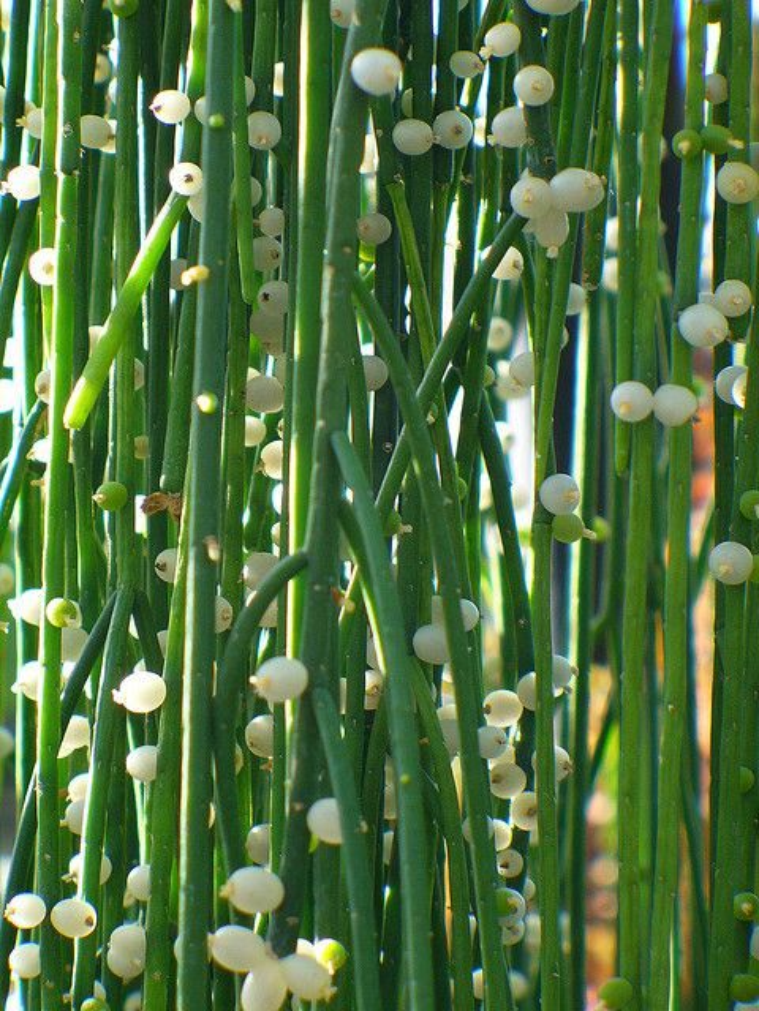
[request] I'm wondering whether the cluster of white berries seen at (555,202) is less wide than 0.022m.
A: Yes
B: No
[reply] A: Yes
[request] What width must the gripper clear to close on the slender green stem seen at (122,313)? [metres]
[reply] 0.003m.
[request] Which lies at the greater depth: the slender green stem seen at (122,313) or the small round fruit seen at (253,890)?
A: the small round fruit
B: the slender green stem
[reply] B: the slender green stem
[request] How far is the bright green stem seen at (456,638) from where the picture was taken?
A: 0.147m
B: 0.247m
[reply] B: 0.247m
